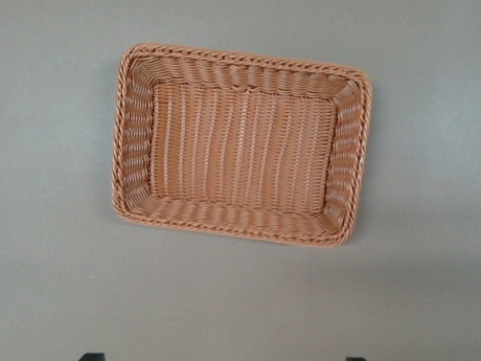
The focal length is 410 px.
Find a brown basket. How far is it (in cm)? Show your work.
Location: (237, 143)
Opposite edges: (115, 129), (363, 160)
Size in the image = √((363 − 115)² + (160 − 129)²) = 250 px
True size ≈ 34.5 cm
Depth = focal length × true size / size in the image = 410 × 34.5 / 250 = 56.6 cm
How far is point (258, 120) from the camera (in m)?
0.606
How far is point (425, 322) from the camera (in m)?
0.647
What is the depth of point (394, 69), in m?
0.593
